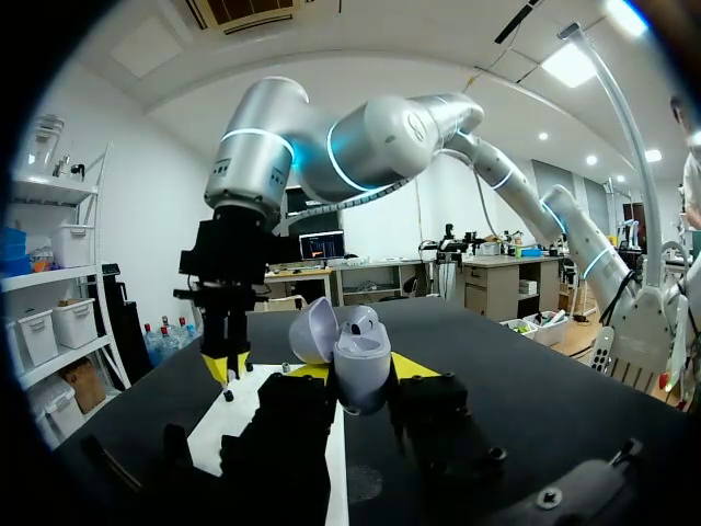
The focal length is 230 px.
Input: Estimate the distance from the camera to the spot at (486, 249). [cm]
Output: 232
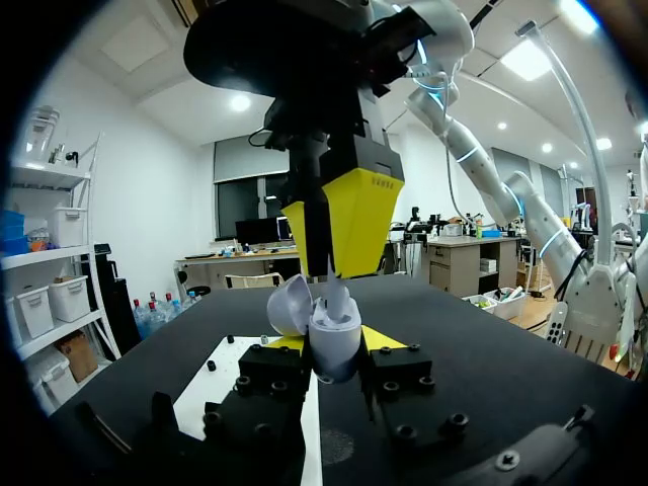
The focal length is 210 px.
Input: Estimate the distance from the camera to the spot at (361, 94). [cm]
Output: 7
